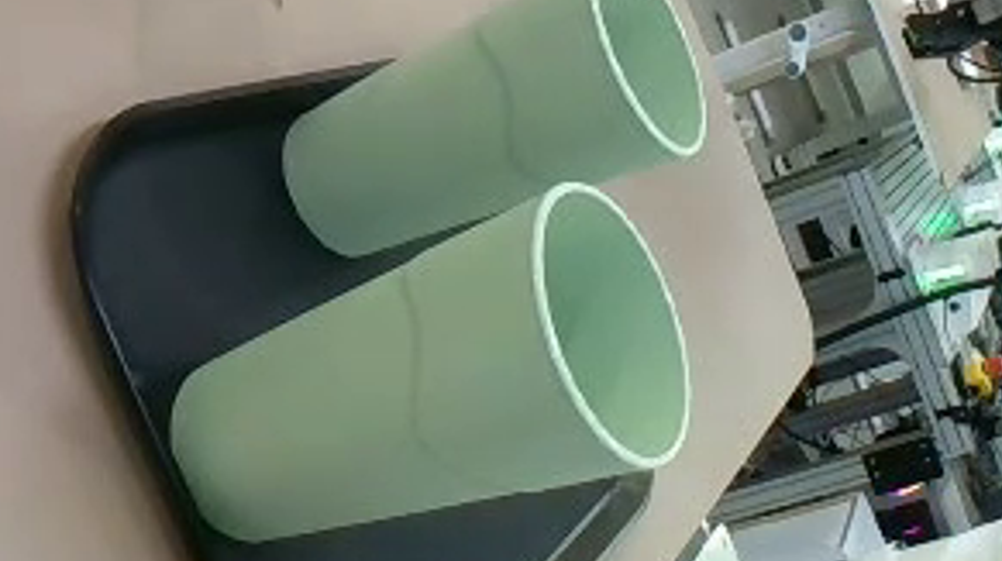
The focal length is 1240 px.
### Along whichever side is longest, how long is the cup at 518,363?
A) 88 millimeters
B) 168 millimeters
B

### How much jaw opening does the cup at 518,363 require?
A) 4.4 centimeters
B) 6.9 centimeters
B

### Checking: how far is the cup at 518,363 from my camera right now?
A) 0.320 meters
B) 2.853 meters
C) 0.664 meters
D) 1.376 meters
A

